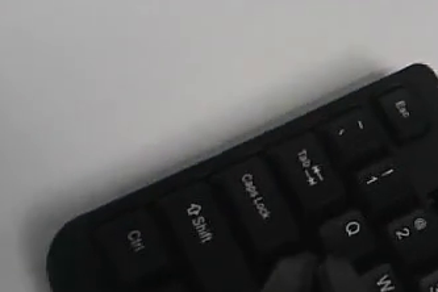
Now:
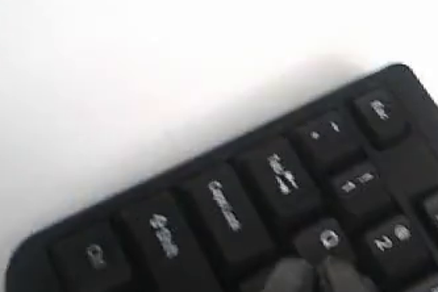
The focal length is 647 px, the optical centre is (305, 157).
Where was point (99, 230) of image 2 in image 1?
[138, 217]
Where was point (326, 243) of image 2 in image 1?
[350, 233]
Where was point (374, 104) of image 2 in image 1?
[397, 104]
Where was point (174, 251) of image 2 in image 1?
[208, 238]
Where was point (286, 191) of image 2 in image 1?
[312, 183]
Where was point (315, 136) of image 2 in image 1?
[340, 132]
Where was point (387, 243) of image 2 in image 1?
[406, 234]
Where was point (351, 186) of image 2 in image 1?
[374, 180]
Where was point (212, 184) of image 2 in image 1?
[244, 177]
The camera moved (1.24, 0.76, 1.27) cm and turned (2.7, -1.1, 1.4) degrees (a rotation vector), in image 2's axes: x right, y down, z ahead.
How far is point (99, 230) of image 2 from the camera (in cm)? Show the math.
Same point in image 1: (138, 217)
Lens distortion: small
With the camera's turn undone = (138, 217) rotated by (-2.7, 1.1, -1.4) degrees = (152, 251)
Parallax in x = 152 - 99 = 53 px
Pixels from centre = 152 - 305 = -153 px
Depth = (focal length * move right - pixels from centre * move ahead) / parallax = (647 * 1.24 - (-153) * 1.27) / 53 = (802.28 - (-194.31)) / 53 = 996.59 / 53 = 18.8 cm
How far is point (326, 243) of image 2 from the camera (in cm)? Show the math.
Same point in image 1: (350, 233)
Lens distortion: small
With the camera's turn undone = (350, 233) rotated by (-2.7, 1.1, -1.4) degrees = (365, 263)
Parallax in x = 365 - 326 = 39 px
Pixels from centre = 365 - 305 = 60 px
Depth = (focal length * move right - pixels from centre * move ahead) / parallax = (647 * 1.24 - 60 * 1.27) / 39 = (802.28 - 76.2) / 39 = 726.08 / 39 = 18.6 cm
